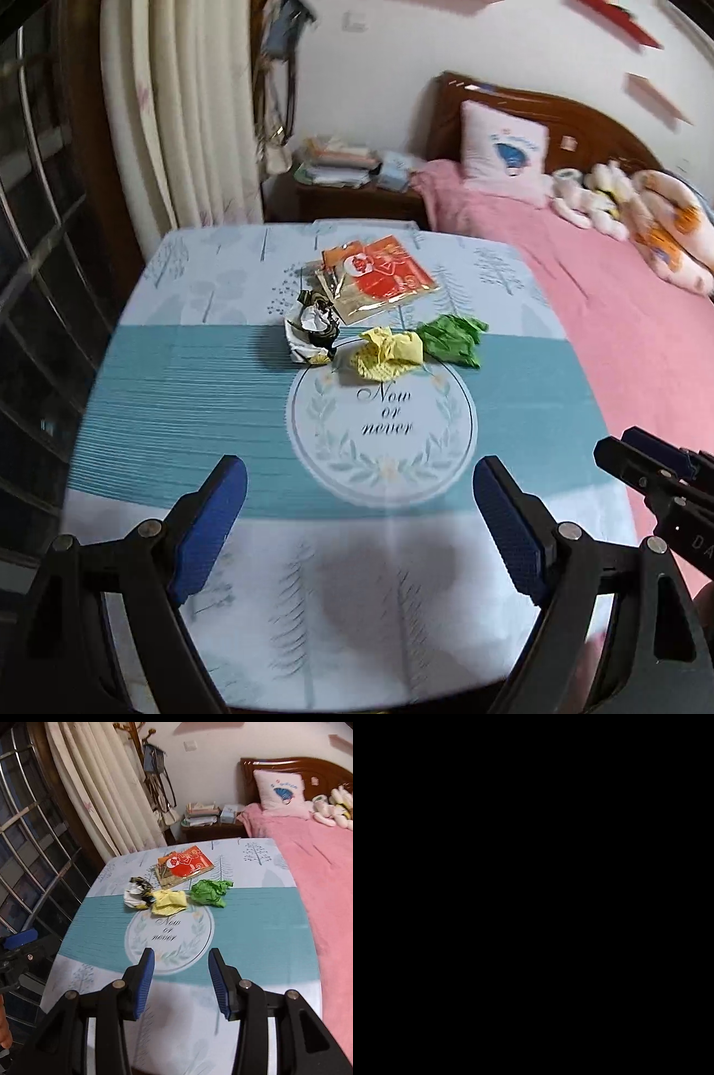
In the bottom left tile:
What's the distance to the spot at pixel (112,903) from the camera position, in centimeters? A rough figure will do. Looks like 47 cm.
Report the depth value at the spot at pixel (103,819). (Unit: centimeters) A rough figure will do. Maybe 66 cm.
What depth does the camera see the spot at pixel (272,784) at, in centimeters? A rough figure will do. Close to 79 cm.
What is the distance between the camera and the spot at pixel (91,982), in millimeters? 307 mm, roughly.
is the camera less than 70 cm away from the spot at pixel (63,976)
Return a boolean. True
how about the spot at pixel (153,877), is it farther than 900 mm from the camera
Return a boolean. False
